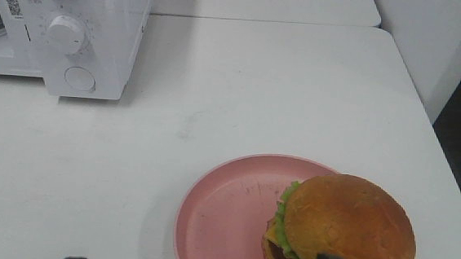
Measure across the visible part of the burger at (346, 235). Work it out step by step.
Physical size ≈ 12.2 cm
Opposite edges: (262, 250), (409, 224)
Apparent size = √((409 - 262)² + (250 - 224)²) = 149 px
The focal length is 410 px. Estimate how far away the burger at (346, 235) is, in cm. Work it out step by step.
Distance from the camera = focal length × physical size / apparent size = 410 × 12.2 / 149 = 33.6 cm
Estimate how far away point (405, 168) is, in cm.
48.2
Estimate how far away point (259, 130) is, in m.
0.514
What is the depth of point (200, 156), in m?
0.482
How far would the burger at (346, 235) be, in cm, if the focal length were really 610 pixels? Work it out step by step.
Distance from the camera = focal length × physical size / apparent size = 610 × 12.2 / 149 = 49.9 cm
